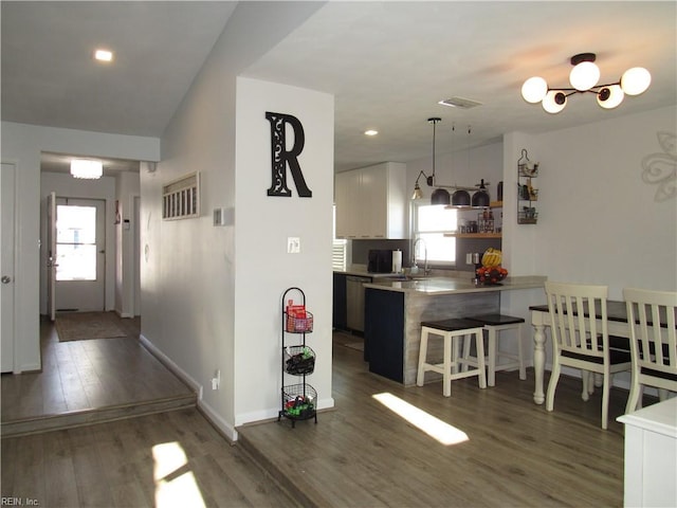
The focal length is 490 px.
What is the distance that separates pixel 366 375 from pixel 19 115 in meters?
4.10

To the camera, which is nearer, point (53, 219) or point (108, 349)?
point (108, 349)

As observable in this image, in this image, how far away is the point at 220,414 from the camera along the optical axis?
3533 mm

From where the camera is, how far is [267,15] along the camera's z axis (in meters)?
2.79

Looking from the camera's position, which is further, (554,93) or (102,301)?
(102,301)

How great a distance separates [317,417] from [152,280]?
9.89 ft

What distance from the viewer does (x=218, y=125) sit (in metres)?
3.56

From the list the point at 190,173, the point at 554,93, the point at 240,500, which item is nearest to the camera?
the point at 240,500

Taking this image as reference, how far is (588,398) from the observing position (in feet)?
13.0

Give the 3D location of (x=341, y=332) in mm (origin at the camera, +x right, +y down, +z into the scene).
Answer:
(38, 1119, 7012)

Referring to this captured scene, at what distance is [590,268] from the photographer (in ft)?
15.1

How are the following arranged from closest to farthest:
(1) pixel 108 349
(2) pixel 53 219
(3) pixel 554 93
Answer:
1. (3) pixel 554 93
2. (1) pixel 108 349
3. (2) pixel 53 219

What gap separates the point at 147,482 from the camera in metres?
2.78

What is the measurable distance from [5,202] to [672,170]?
5.96 metres

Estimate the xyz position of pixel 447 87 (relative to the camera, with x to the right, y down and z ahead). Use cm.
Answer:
(77, -118, 349)

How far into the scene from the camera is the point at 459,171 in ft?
19.6

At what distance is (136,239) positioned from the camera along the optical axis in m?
8.20

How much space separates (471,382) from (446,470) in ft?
6.14

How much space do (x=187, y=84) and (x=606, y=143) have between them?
12.3 feet

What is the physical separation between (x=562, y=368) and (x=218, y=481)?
3.50 metres

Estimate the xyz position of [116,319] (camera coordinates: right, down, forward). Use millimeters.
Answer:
(-3604, 1058, 8031)

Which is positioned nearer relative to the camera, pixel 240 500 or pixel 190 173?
pixel 240 500

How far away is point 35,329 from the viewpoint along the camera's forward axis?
4902 millimetres
